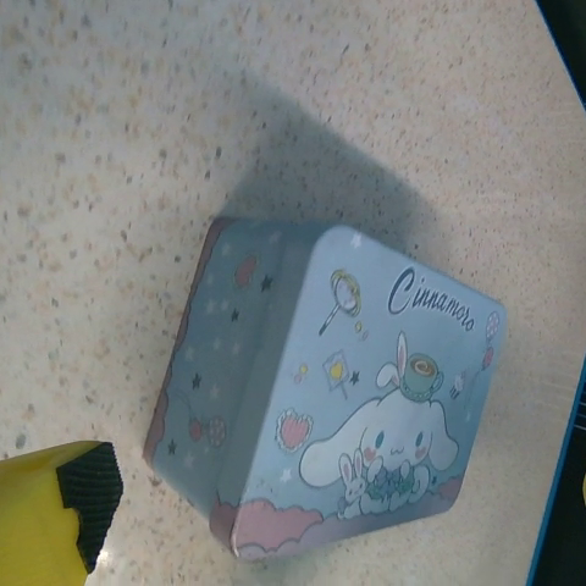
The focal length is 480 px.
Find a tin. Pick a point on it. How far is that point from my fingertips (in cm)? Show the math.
Where the fingertips would meet: pixel (348, 466), depth ~ 9.3 cm
Tin: pixel (354, 366), depth ~ 19.5 cm
Ahead = object depth - fingertip depth = 19.5 - 9.3 = 10.2 cm
Right of the fingertips ~ 0.4 cm
Down from the fingertips ~ -0.4 cm
Total distance = sqrt(ahead**2 + right**2 + down**2) = sqrt(10.2**2 + 0.4**2 + (-0.4)**2) = 10.2 cm
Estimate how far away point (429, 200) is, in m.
0.346
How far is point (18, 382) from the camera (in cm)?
17.3
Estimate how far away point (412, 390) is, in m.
0.229
